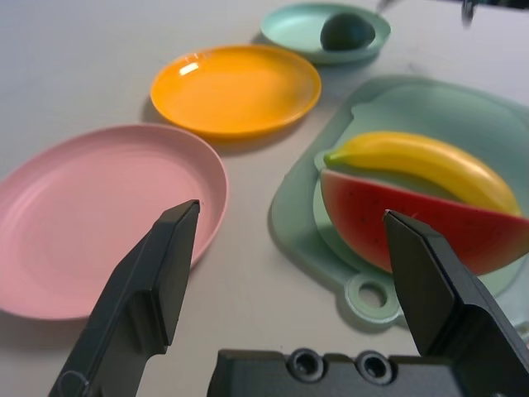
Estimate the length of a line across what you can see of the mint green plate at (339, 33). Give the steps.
True size: about 19.2 cm
Edges: (262, 33), (389, 33)
Size in the image = 389 - 262 = 127 px
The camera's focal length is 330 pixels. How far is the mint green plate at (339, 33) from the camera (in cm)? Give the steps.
Depth = focal length * true size / size in the image = 330 * 19.2 / 127 = 49.9 cm
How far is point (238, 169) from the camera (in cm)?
32.0
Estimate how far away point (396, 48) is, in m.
0.49
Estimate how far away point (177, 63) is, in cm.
42.6
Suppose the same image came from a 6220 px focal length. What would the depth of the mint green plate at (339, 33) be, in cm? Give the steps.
Depth = focal length * true size / size in the image = 6220 * 19.2 / 127 = 940.3 cm
